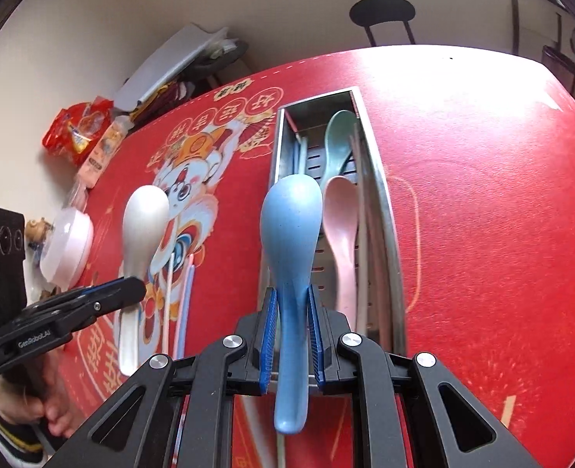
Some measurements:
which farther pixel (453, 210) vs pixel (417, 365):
pixel (453, 210)
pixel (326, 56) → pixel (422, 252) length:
42 centimeters
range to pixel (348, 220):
19 centimeters
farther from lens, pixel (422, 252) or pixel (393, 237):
pixel (422, 252)
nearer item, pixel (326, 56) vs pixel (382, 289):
pixel (382, 289)
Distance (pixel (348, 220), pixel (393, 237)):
5 centimeters
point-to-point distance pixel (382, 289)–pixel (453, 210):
9 centimeters
